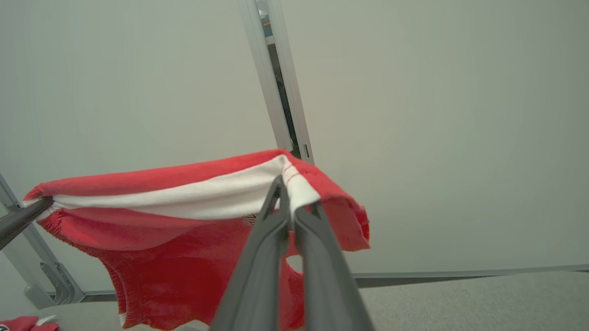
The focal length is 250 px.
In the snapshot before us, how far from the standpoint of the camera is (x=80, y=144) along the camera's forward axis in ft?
2.281

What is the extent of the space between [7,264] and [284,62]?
3.880 ft

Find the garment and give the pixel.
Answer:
(185, 234)

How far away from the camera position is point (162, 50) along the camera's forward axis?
0.597m

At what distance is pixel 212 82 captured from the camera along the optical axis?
60.6cm

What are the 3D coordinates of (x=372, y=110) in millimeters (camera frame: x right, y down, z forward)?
(178, -125, 586)

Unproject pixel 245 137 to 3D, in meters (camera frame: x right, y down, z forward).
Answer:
(-0.125, -0.071, 0.637)

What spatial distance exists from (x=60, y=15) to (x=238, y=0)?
0.488 metres

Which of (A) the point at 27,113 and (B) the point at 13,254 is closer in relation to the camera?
(A) the point at 27,113

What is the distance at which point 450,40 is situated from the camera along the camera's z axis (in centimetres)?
52.3

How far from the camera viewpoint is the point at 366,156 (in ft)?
2.027

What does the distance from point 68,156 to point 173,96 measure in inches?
15.92

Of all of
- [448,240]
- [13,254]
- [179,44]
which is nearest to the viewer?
[179,44]

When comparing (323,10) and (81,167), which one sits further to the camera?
(81,167)

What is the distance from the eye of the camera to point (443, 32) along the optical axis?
520mm

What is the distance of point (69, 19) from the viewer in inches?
23.57

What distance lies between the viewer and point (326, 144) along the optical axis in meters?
0.621

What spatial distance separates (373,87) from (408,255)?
1.439ft
